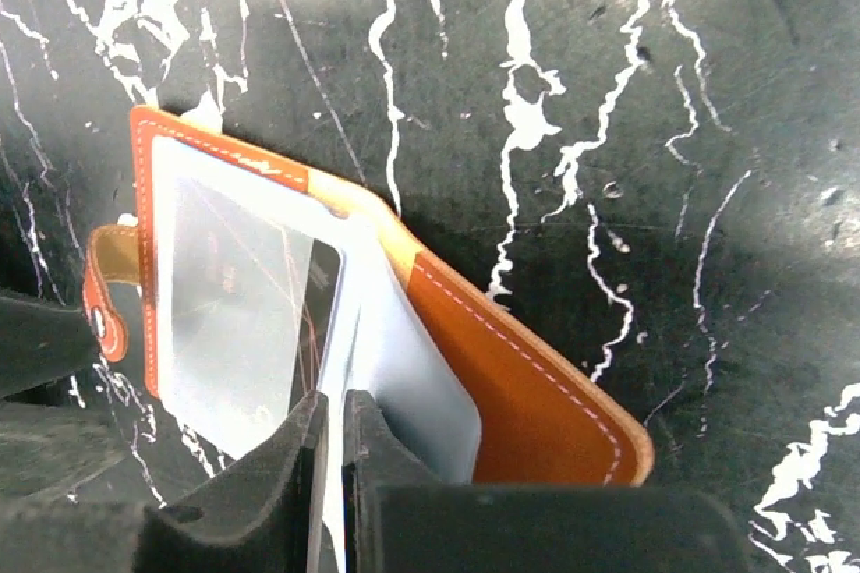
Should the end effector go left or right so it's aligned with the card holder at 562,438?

The card holder at 562,438? right.

